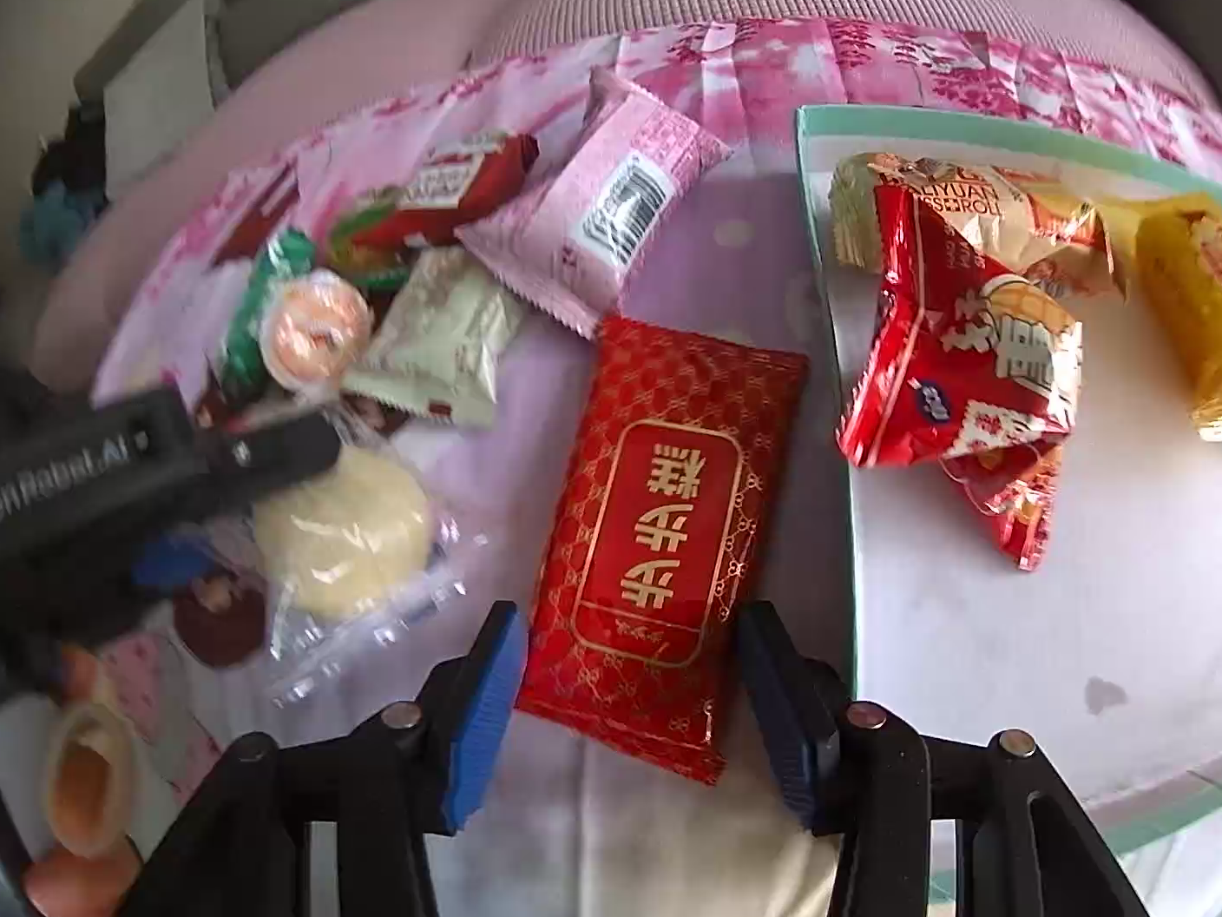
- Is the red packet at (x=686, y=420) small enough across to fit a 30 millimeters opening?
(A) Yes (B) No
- (B) No
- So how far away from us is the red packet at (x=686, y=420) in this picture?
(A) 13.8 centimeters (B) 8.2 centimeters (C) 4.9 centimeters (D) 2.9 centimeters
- (A) 13.8 centimeters
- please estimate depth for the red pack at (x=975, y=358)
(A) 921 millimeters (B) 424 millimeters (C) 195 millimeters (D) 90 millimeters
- (D) 90 millimeters
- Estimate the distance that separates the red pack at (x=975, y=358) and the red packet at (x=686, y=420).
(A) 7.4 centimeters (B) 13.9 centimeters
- (A) 7.4 centimeters
